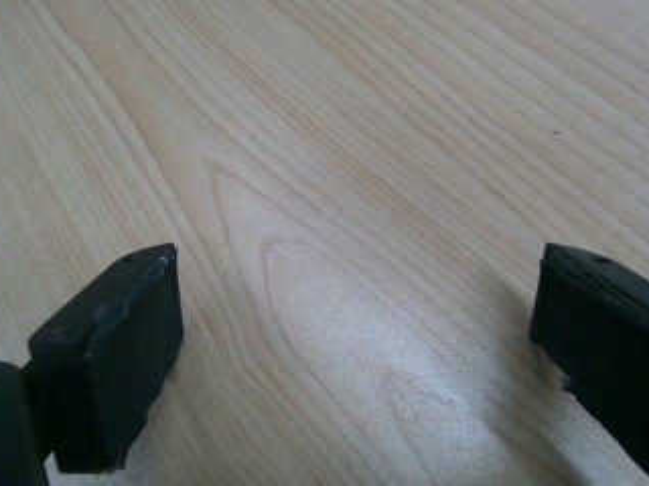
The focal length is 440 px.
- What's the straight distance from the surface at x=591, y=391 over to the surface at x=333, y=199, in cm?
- 7.3 cm
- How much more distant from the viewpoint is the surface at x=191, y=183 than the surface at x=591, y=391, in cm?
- 4.7 cm
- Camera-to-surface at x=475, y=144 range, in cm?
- 13.0 cm
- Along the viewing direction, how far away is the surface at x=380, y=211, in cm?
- 11.8 cm
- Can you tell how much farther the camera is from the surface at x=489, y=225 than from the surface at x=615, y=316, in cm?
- 4.7 cm
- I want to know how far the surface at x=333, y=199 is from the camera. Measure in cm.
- 12.0 cm
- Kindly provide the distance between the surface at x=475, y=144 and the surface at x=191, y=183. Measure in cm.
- 8.3 cm
